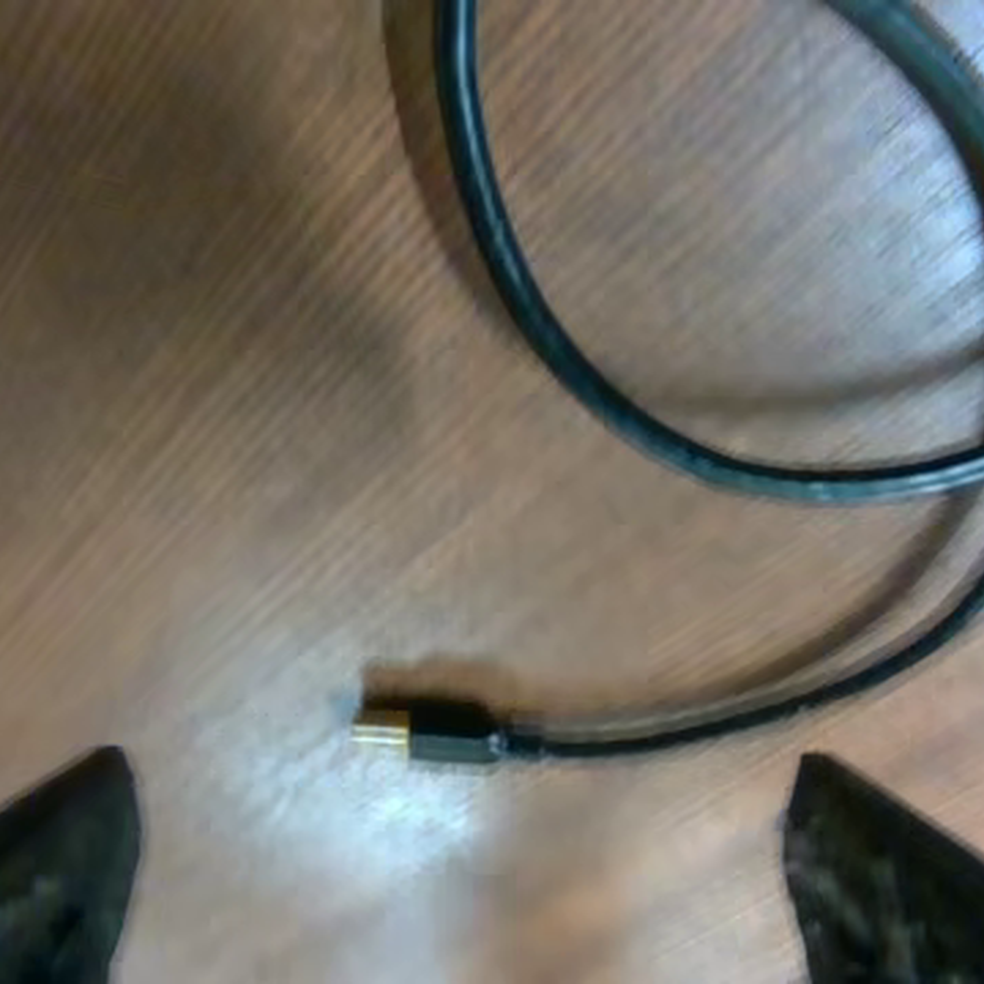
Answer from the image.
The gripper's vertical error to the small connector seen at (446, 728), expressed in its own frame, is 5 cm down.
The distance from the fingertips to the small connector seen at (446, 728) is 10 cm.
